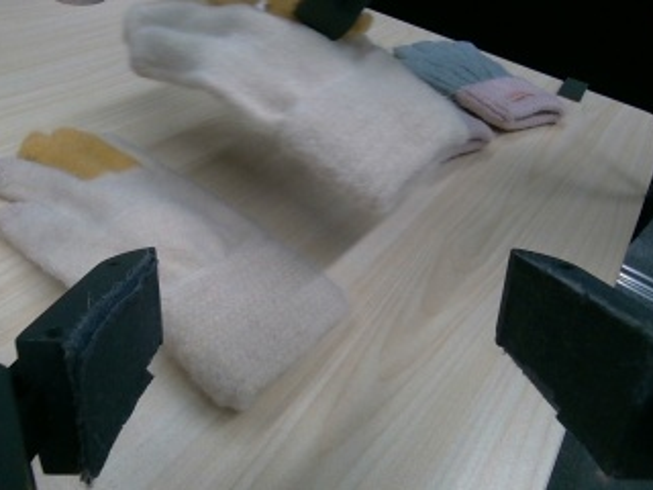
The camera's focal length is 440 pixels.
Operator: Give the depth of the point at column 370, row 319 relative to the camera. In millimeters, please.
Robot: 204 millimeters.
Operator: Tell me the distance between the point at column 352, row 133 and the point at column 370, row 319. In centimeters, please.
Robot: 8.3 centimeters.
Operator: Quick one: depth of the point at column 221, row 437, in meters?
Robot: 0.155 meters.
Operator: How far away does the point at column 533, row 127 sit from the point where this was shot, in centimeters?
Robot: 36.4 centimeters.
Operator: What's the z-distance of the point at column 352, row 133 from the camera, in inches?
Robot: 7.0 inches.
